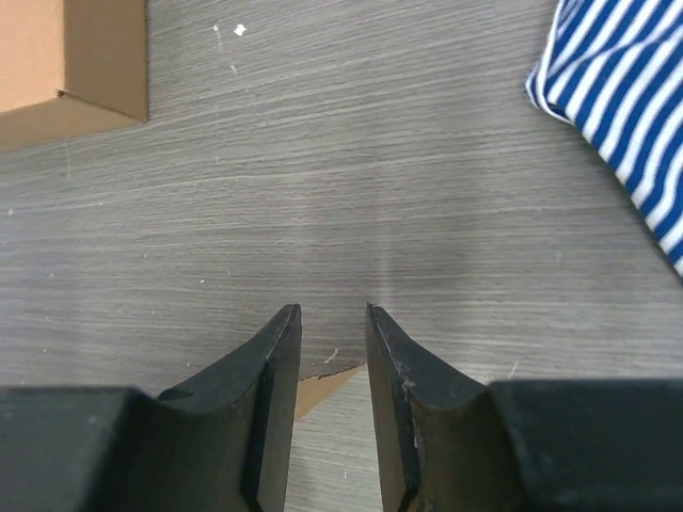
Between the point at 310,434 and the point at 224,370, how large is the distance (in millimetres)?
178

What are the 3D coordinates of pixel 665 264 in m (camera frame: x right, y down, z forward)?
(0.142, 0.001, 0.178)

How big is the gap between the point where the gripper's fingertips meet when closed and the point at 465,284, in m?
0.09

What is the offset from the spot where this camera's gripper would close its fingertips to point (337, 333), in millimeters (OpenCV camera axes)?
(3, 23, 90)

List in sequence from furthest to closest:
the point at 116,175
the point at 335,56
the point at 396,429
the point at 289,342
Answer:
the point at 116,175 > the point at 335,56 > the point at 289,342 > the point at 396,429

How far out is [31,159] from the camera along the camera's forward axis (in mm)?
345

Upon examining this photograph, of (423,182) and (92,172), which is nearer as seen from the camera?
(423,182)

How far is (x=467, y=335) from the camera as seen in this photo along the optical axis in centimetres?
21.1

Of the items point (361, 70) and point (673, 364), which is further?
point (361, 70)

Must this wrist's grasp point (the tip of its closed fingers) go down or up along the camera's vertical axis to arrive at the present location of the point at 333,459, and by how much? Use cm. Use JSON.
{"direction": "down", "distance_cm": 9.7}

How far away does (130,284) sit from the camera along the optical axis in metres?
0.30

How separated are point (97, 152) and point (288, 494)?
0.28 m

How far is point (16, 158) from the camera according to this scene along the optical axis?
353 millimetres

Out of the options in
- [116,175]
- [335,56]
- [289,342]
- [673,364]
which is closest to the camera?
[289,342]

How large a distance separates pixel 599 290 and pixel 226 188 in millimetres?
214

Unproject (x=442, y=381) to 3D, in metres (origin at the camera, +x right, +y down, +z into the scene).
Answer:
(0.020, 0.023, 0.079)

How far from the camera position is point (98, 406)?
0.110ft

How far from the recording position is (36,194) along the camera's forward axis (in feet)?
1.13

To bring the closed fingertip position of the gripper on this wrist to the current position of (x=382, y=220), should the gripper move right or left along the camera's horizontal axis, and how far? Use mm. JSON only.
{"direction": "right", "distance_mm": 28}

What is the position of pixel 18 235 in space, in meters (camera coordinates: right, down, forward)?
(-0.271, -0.022, 0.354)

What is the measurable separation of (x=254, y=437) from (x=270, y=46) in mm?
246

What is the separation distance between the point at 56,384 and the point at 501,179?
14.32 inches

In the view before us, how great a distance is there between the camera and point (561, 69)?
0.18 meters

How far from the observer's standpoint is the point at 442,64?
0.21 m

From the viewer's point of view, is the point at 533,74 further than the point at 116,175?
No

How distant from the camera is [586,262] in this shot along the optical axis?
190 mm
